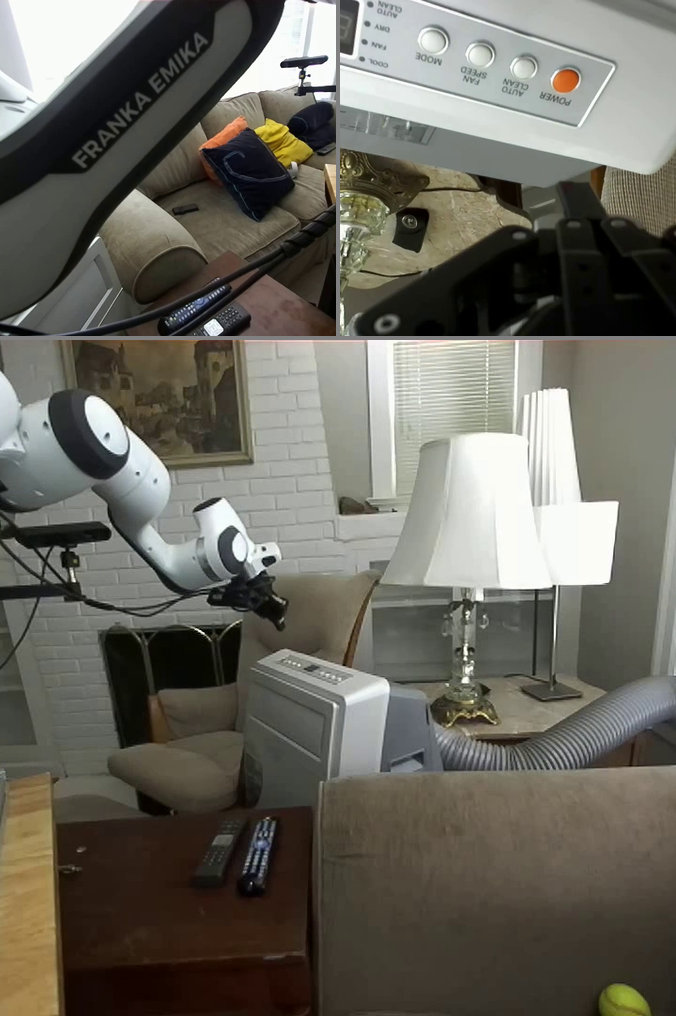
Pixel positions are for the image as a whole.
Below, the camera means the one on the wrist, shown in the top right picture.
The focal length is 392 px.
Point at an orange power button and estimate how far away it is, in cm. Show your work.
Position in the image: (566, 81)
Edges: (552, 81), (579, 81)
Size in pixels = 579 - 552 = 27 px
True size ≈ 1.6 cm
Depth = focal length * true size / size in pixels = 392 * 1.6 / 27 = 23.2 cm
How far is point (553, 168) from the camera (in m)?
0.341
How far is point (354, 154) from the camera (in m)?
0.656
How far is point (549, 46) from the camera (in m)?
0.211
